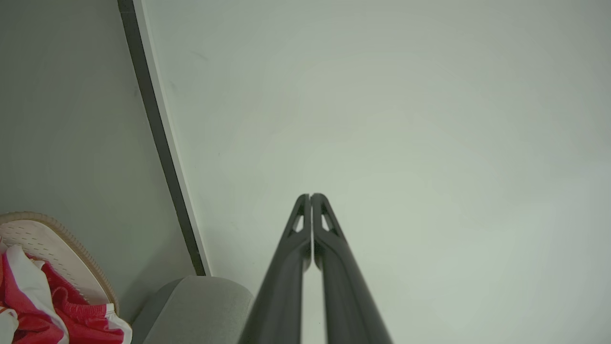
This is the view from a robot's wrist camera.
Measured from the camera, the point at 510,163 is 716 millimeters away.
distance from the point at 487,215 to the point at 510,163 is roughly 202 millimeters
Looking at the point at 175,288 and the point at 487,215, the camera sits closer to the point at 175,288.
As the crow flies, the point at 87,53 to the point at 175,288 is 633 millimeters.
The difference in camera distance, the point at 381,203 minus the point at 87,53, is 320 millimeters.
